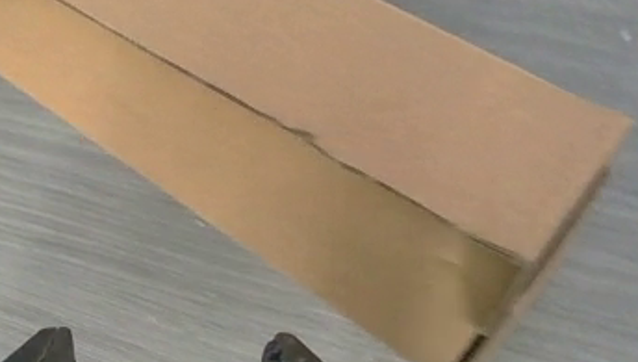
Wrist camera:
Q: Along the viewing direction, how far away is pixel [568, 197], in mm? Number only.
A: 182
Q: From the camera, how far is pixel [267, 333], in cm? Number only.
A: 37.6
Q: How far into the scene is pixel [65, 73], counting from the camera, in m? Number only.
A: 0.224
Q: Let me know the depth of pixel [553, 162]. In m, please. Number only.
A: 0.187
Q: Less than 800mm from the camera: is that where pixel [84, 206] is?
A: Yes.
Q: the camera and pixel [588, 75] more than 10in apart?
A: Yes.
